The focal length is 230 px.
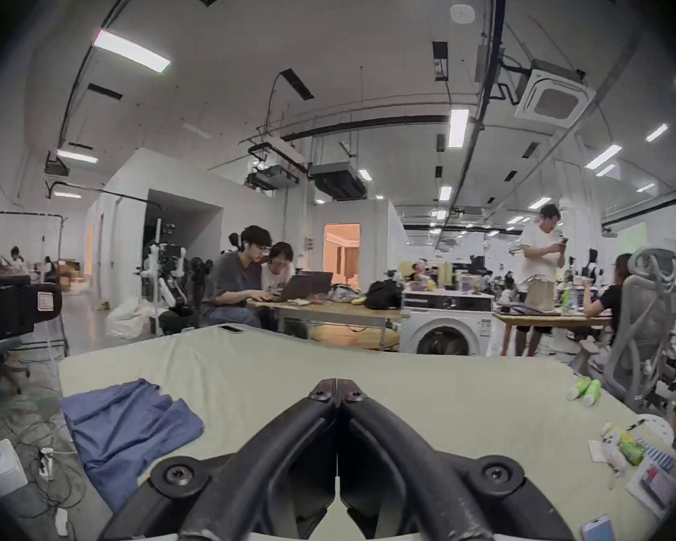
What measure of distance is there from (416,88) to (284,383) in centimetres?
584.6

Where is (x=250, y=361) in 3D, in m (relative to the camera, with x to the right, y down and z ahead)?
(-0.350, 0.361, 0.827)

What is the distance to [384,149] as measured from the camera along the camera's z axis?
22.362 feet

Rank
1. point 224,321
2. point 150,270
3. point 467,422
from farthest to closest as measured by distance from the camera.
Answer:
point 150,270 → point 224,321 → point 467,422

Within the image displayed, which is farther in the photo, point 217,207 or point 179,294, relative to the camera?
point 217,207

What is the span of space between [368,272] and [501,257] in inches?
222.57

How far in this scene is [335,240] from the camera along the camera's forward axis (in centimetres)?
687.6

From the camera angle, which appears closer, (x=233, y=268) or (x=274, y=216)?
(x=233, y=268)

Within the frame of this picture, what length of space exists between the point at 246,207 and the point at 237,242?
2030mm

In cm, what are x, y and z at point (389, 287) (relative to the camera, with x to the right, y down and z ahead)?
(31.9, 10.5, 139.4)

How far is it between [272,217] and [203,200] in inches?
89.45

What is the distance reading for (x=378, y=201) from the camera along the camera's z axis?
6.368 m

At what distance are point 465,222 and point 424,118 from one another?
6.034m

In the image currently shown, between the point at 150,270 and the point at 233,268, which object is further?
the point at 150,270

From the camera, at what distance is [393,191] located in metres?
8.703

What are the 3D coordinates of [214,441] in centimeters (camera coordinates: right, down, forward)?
(-26.6, 36.4, 35.3)

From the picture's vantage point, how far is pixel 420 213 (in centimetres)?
830.6

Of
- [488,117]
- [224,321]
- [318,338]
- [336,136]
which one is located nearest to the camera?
[224,321]

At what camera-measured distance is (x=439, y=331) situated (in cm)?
130.6

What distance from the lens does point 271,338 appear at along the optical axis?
1181 millimetres

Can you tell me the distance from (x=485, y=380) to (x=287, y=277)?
1692 millimetres

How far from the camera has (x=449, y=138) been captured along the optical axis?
337.9 centimetres

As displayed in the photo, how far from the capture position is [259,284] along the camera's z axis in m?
1.709
